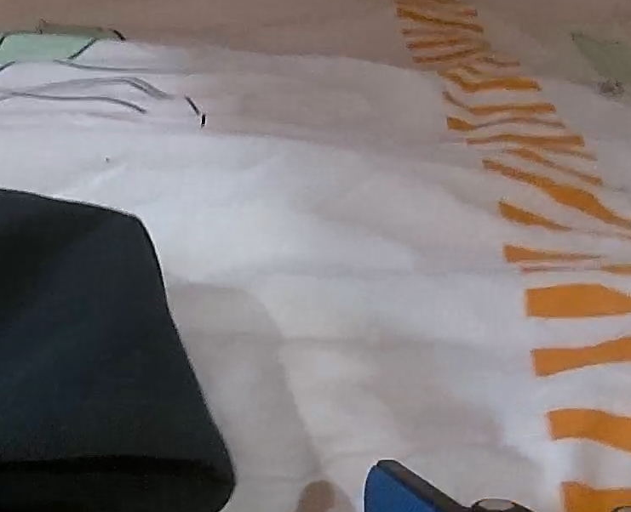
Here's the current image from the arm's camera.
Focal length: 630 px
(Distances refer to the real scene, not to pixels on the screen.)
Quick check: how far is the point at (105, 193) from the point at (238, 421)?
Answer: ~14.1 centimetres.
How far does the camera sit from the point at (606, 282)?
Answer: ~25.7 centimetres.
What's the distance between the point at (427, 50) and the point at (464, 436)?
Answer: ~44.8 centimetres.
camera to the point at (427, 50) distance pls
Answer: ~56.0 centimetres.
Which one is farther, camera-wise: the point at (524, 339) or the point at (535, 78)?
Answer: The point at (535, 78).
